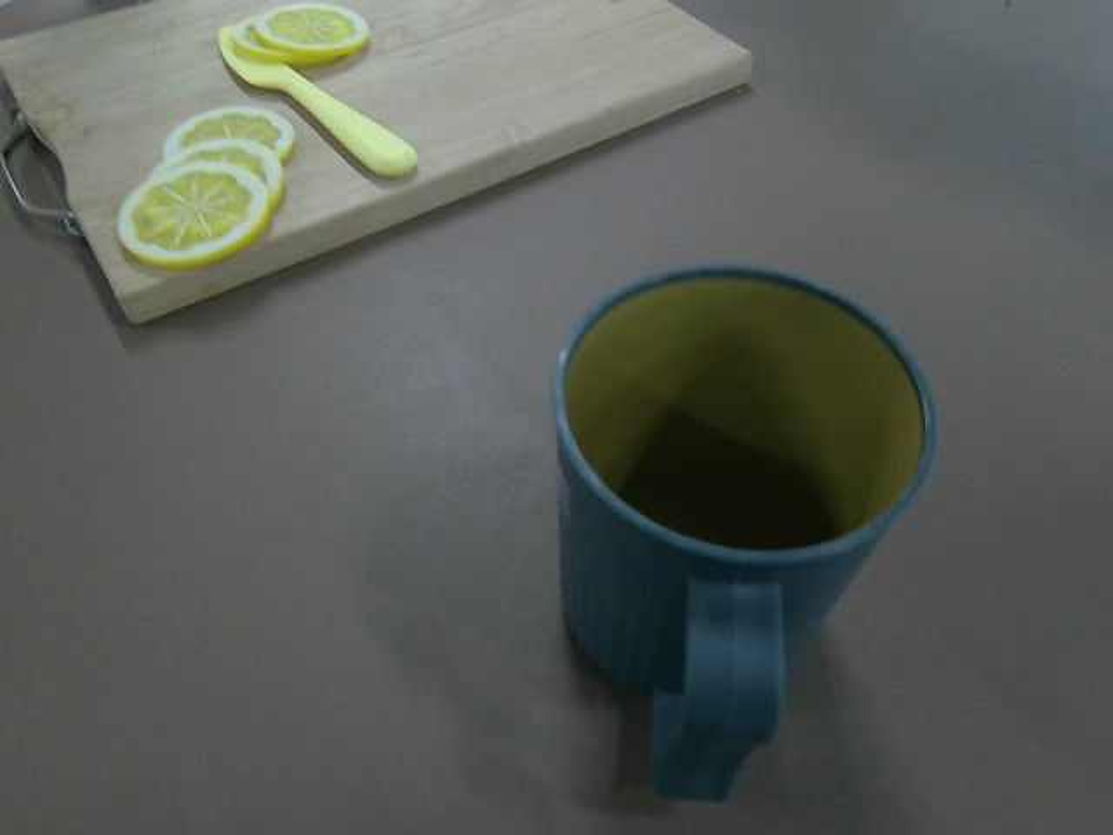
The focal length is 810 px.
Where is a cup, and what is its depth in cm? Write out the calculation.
Pixel: (748, 425)
Endpoints: (596, 661), (820, 287)
Span in pixels = sqrt((820 - 596)^2 + (661 - 287)^2) = 436 px
Physical span: about 11.6 cm
Distance = focal length * physical span / span in pixels = 810 * 11.6 / 436 = 21.6 cm
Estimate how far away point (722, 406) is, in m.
0.23
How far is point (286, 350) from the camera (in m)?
0.31
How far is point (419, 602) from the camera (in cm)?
24.7
